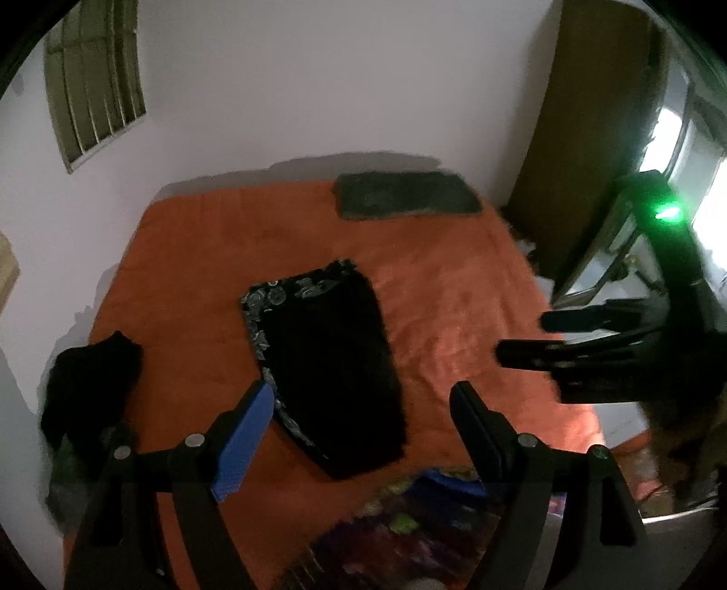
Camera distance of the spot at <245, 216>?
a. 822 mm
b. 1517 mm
a.

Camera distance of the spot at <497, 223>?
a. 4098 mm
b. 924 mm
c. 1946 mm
b.

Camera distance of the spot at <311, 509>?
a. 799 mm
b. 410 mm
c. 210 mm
b.

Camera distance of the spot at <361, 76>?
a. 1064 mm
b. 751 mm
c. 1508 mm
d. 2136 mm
b.

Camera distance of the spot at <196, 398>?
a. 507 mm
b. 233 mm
a.

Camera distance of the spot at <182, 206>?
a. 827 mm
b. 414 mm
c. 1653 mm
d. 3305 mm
a.

